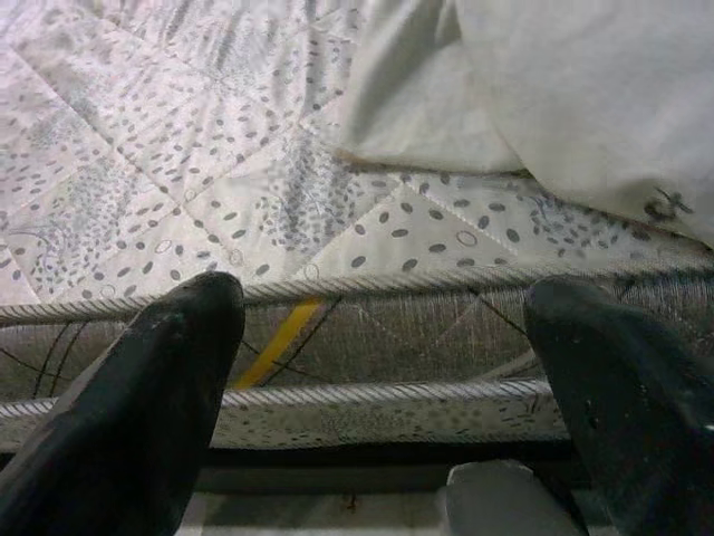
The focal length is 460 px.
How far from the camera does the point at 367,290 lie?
9.17 inches

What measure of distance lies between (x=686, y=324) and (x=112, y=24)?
22.64 inches

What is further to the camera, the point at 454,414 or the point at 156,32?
the point at 156,32

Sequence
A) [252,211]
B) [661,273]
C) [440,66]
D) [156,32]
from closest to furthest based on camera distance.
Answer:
[661,273] < [440,66] < [252,211] < [156,32]

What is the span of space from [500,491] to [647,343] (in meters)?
0.241

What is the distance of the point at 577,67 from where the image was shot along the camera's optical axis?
195 mm

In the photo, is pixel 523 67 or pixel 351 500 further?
pixel 351 500

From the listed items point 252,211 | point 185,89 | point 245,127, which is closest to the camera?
point 252,211

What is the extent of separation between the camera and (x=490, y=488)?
0.272m

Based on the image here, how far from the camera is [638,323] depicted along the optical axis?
0.068 meters

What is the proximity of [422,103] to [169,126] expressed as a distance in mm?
205

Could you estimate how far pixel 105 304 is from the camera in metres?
0.258

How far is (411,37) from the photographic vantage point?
24.4 cm

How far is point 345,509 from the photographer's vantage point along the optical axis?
1.847ft

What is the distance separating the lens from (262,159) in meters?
0.305

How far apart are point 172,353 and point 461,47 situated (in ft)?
0.751

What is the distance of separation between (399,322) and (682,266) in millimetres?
134

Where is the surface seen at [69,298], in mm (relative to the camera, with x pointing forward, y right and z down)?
(267, -171, 19)

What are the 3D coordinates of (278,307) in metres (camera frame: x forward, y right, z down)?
(0.242, -0.043, 0.022)

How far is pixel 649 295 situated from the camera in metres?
0.214

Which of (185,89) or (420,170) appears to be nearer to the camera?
(420,170)

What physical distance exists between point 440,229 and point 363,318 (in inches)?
2.50

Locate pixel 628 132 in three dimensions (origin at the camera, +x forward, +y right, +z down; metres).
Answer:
(0.189, 0.113, -0.056)
